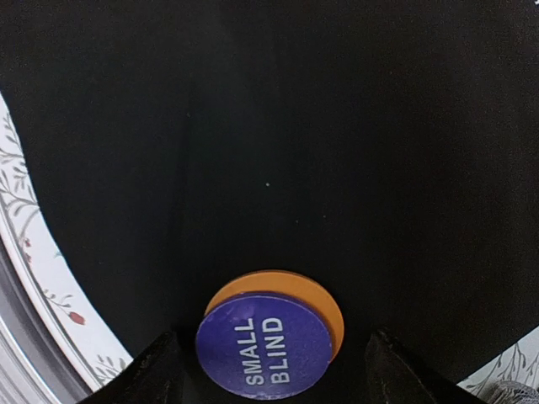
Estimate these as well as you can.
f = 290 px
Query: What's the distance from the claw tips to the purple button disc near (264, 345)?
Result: 1.8 cm.
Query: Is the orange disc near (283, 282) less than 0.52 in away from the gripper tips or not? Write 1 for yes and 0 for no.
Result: 0
